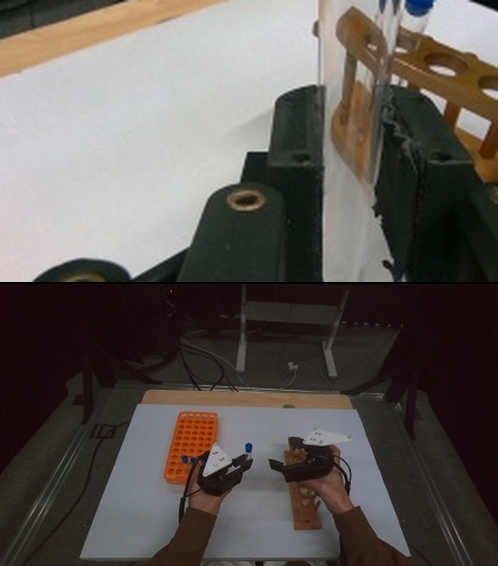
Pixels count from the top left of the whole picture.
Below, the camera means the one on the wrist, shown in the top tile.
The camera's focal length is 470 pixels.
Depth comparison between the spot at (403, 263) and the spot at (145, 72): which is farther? The more distant is the spot at (145, 72).
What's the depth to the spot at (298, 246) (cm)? That's 8.5cm.
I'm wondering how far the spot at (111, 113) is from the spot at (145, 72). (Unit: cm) Around 5.4cm, point to point.
